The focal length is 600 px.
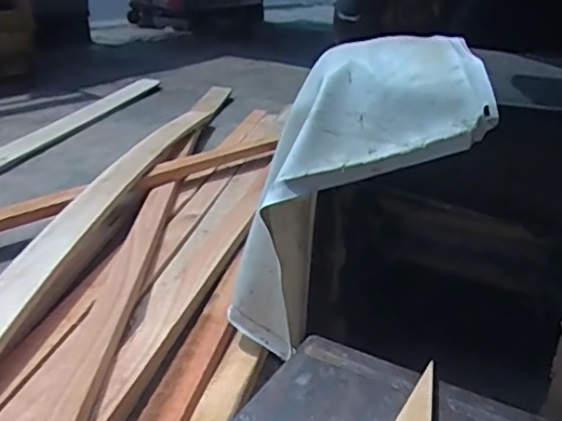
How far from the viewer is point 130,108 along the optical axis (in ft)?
7.739

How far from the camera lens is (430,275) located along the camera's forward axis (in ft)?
3.302

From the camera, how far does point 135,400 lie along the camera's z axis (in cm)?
88.4

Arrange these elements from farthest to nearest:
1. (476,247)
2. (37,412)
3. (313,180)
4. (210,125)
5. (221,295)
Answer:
1. (210,125)
2. (221,295)
3. (476,247)
4. (37,412)
5. (313,180)

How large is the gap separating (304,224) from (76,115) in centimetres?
159.4

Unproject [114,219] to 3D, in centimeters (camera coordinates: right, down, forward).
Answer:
(-38.4, 2.0, 137.6)

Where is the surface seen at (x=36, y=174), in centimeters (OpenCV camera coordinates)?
(-72.1, -10.6, 175.7)

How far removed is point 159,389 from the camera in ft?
2.975

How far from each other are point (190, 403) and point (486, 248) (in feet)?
1.704

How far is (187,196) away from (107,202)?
27.9 centimetres

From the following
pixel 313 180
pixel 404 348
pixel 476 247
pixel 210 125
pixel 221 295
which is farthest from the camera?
pixel 210 125

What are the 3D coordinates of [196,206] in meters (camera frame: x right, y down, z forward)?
(-0.218, -0.011, 1.544)

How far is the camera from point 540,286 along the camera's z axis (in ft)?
3.093

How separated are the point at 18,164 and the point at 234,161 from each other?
2.098ft

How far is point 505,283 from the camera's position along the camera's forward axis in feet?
3.162

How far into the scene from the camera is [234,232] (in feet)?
4.376

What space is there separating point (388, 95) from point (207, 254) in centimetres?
65.5

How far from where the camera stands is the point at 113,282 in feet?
3.740

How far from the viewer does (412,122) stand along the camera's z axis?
2.351 feet

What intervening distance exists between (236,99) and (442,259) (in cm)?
188.6

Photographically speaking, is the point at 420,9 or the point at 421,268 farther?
the point at 421,268

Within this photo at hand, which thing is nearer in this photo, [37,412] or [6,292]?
[37,412]

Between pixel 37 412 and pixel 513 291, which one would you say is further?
pixel 513 291
